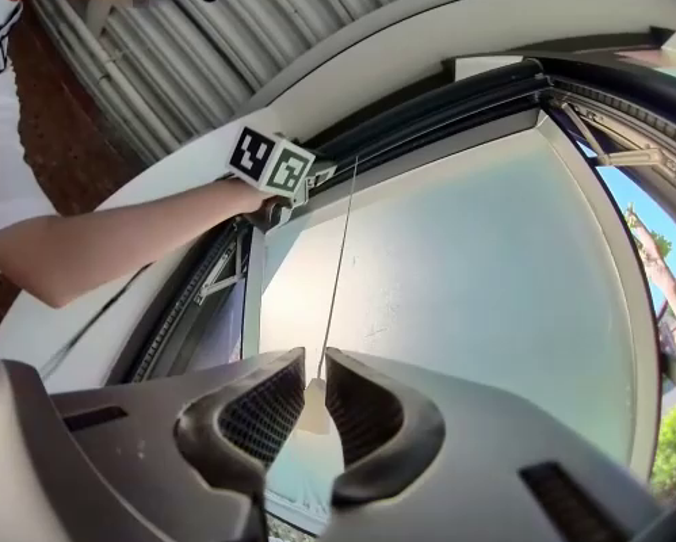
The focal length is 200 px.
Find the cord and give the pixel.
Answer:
(342, 251)

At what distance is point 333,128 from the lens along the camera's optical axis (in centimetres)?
102.7

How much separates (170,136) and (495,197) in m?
1.825

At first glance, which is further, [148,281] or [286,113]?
[286,113]

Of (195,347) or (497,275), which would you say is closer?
(497,275)

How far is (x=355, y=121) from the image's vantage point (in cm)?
98.5

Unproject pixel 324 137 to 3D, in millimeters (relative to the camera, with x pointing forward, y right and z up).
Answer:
(1068, -67, 792)

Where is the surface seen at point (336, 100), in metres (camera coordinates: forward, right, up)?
(0.900, 0.014, 0.918)

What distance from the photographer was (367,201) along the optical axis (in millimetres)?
467

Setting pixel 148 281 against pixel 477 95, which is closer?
pixel 477 95

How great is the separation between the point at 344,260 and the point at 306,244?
130 millimetres

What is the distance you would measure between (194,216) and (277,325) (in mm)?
368

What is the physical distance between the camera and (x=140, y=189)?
0.355 metres

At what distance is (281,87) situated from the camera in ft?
3.003

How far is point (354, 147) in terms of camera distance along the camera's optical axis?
1.313ft

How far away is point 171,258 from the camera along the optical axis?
430mm

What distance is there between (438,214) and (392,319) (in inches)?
8.50

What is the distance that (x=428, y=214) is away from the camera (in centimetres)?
38.3
